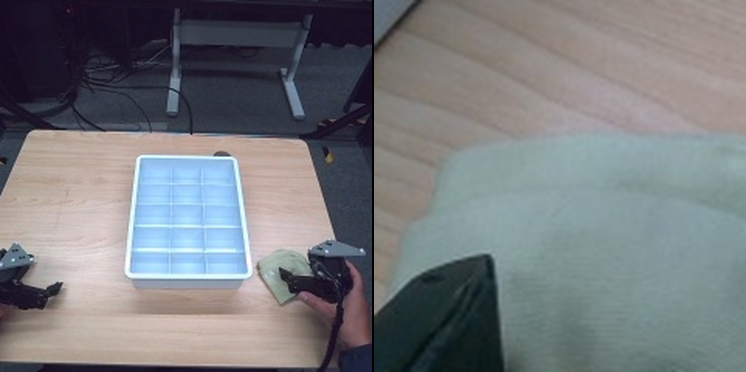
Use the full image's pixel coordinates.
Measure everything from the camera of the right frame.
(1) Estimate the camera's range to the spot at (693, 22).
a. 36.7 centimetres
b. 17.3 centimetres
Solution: b
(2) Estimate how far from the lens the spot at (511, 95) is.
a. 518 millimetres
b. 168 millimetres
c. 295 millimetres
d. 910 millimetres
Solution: b
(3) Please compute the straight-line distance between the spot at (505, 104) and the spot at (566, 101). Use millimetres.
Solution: 15 millimetres
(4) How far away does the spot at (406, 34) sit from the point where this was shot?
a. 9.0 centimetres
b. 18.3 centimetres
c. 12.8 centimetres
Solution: b
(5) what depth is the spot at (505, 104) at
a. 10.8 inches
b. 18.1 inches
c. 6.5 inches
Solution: c
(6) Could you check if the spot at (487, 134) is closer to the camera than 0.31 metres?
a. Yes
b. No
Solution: a
